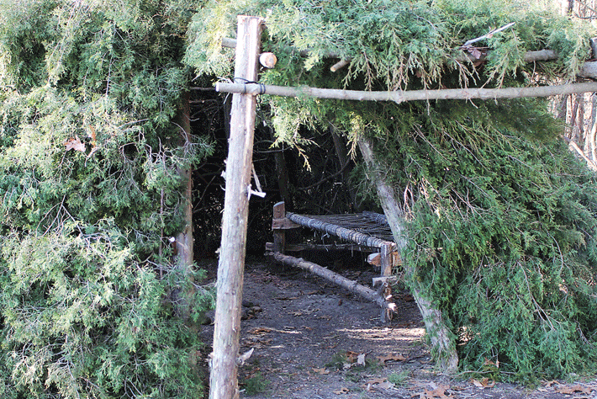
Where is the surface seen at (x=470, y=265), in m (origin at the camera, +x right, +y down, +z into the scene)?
(1.63, 0.63, 5.58)

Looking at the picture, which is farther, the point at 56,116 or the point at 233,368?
the point at 56,116

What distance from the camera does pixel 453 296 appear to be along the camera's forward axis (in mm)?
5594

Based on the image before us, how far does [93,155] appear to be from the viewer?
458cm

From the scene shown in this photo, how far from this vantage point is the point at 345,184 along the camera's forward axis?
966 cm

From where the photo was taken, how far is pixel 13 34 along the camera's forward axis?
470cm

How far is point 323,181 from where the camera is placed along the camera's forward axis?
10.1 metres

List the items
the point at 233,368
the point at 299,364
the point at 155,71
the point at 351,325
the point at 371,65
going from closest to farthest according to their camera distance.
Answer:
the point at 233,368
the point at 371,65
the point at 155,71
the point at 299,364
the point at 351,325

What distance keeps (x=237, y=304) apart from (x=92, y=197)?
1.95m

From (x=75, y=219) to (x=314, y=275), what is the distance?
219 inches

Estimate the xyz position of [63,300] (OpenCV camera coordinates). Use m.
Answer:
(-1.81, 0.78, 4.36)

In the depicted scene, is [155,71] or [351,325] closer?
[155,71]

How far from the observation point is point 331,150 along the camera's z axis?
31.8ft

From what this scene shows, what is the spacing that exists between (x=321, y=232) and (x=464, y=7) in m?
5.64

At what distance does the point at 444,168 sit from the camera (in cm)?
552

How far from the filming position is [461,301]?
18.2 feet

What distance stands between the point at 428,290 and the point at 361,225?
9.44 feet

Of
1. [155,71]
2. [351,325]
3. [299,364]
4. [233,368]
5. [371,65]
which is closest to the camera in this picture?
[233,368]

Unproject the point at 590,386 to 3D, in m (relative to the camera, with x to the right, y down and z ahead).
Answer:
(2.58, 1.66, 5.20)

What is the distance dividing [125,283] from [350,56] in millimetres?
2324

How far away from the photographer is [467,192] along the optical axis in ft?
18.1

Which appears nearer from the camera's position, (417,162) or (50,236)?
(50,236)

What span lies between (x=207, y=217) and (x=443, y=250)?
6.15 metres
